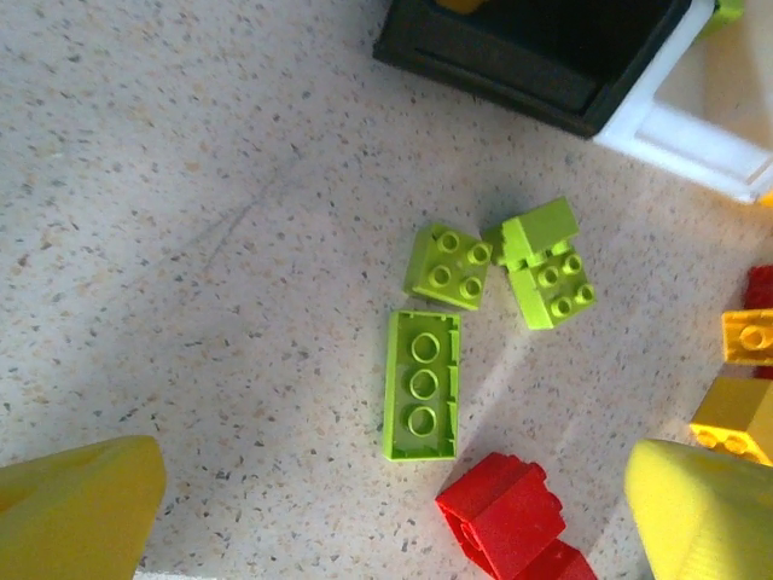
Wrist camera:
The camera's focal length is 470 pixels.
What distance along the pointing axis separates the jaws from the long green lego at (422, 384)? -> 100 mm
100 mm forward along the gripper axis — would that still leave it short of the red lego at (507, 514)? Reply YES or NO. -> NO
Give me the in-plane correction for aiming the gripper at the black bin at (532, 54). -> right by 61 mm; up by 71 mm
Relative to the gripper, is the long green lego at (422, 384) on the left? Reply YES or NO. -> NO
I want to know how far the black bin at (532, 54) is from the camera. -> 208 mm
pointing at the red lego at (507, 514): required horizontal and vertical move -> right by 48 mm; down by 97 mm
